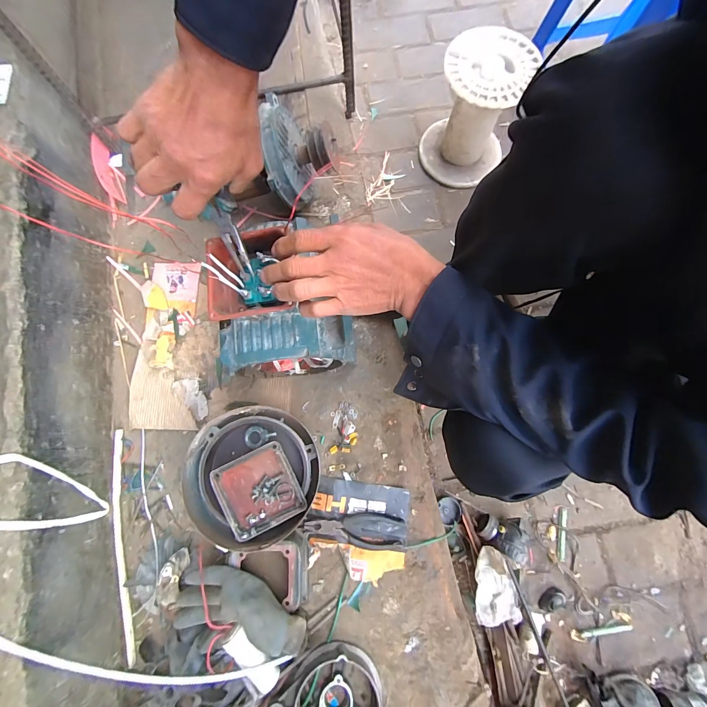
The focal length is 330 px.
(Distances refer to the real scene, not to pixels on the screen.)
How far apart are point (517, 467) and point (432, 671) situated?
0.432 meters

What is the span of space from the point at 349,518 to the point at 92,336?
537mm

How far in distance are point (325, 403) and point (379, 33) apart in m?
1.206

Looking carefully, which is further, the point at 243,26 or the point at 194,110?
the point at 194,110

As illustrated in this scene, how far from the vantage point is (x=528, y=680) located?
647mm

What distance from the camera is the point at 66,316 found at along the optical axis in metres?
0.516

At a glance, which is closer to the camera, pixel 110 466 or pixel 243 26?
pixel 243 26

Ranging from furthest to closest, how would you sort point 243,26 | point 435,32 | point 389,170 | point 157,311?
1. point 435,32
2. point 389,170
3. point 157,311
4. point 243,26

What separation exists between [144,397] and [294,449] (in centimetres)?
29.3

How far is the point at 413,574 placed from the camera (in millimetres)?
546

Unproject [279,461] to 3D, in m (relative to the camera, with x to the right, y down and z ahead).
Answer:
(-0.112, 0.163, 0.493)

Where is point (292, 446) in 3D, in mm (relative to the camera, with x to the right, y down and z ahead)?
(-96, 147, 512)

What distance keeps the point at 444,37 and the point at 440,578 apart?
57.23 inches

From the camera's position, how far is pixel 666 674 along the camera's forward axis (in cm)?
66.2

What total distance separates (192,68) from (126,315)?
0.510m

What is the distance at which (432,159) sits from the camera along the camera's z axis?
892 millimetres

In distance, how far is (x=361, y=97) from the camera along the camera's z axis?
963mm

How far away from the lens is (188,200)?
1.035 ft

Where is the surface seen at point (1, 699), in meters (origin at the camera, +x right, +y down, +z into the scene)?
(-0.379, 0.372, 0.350)

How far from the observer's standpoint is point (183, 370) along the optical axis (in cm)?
58.8

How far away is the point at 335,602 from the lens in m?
0.521

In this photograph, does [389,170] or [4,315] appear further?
[389,170]

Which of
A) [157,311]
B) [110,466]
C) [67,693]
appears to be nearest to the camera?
[67,693]
